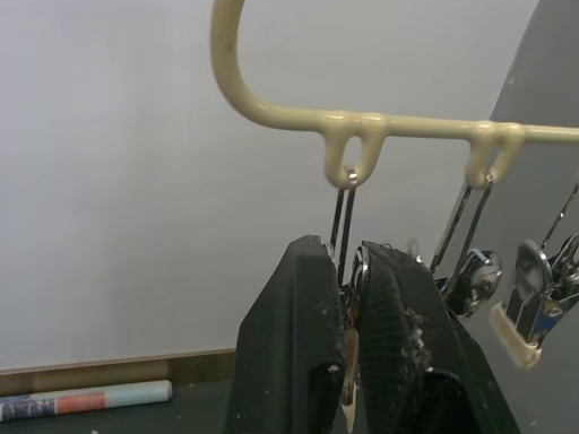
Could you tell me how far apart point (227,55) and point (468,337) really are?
2.7 inches

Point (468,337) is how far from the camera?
2.8 inches

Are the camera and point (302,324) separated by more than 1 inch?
yes

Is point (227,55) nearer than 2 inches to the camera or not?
no

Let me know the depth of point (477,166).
5.5 inches

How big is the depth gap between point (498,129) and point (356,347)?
1.5 inches

